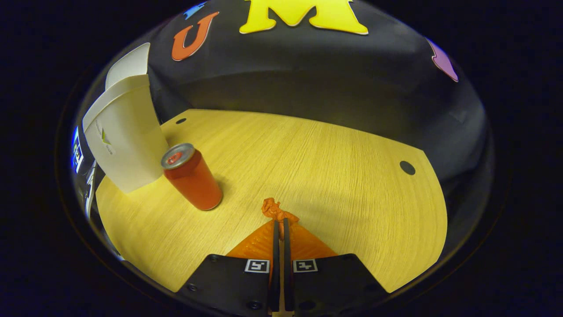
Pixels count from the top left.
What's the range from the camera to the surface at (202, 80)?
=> 393 millimeters.
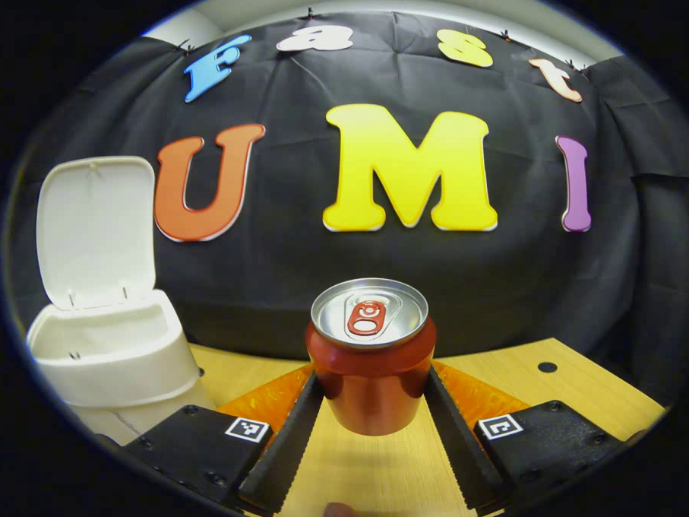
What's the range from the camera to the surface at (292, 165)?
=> 451 millimeters.
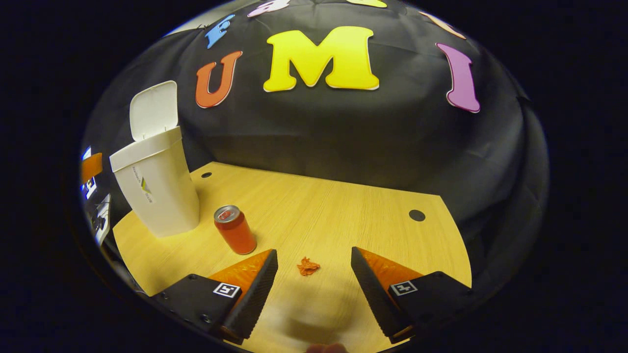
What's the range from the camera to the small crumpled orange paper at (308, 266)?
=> 256 millimeters.
